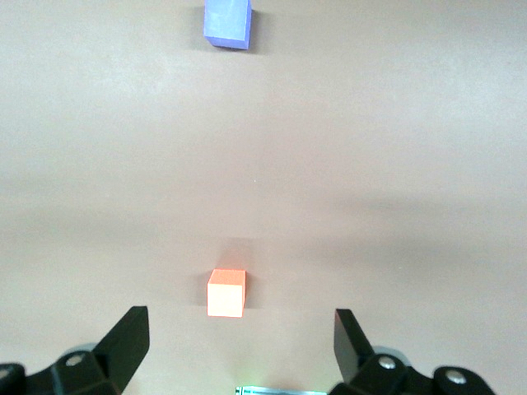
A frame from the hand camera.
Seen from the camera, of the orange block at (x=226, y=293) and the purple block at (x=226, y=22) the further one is the orange block.
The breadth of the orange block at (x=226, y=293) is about seven centimetres.
